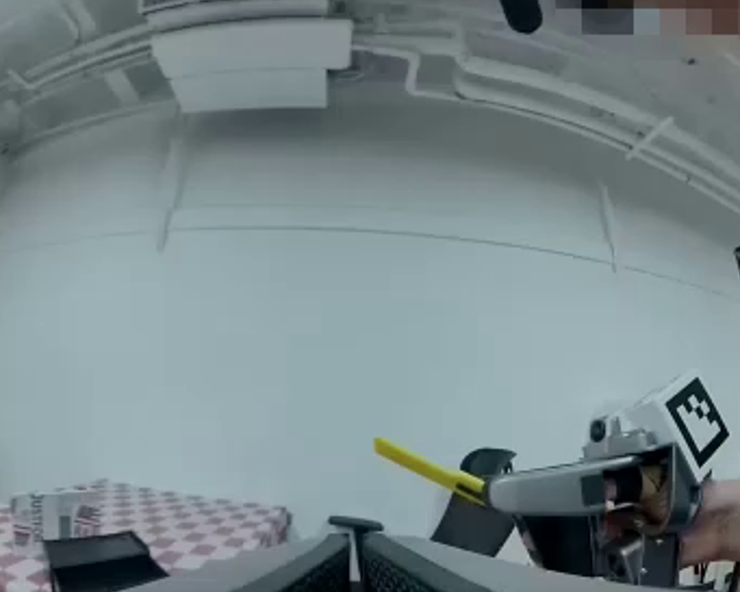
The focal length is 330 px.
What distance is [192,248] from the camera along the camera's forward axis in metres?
1.66

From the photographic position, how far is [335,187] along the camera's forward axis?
1.82 m

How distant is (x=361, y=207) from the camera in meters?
1.78

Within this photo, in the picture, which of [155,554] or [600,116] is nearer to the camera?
[155,554]

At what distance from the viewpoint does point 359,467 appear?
131.6 cm

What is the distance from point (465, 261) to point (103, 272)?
2026 mm

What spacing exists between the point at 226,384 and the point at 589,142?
2.80 m

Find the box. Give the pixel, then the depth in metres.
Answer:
[103,564], 0.430 metres

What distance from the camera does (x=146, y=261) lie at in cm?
162.6

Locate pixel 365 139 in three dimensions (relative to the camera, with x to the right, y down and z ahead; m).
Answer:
(-0.020, -0.939, 1.942)

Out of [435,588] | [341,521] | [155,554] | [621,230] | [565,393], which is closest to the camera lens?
[435,588]

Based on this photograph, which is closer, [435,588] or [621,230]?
[435,588]

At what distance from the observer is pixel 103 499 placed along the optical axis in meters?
0.94

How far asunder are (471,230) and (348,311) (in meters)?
0.80

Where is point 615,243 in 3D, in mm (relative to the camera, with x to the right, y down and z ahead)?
(1516, -384, 1827)

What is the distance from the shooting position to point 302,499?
4.105ft

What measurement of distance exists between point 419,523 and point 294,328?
1095 mm

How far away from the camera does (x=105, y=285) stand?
157.1cm
